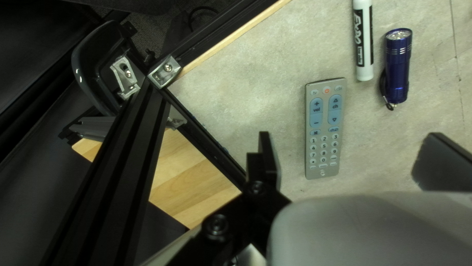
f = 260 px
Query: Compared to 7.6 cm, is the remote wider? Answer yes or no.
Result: no
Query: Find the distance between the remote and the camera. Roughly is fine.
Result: 34 cm
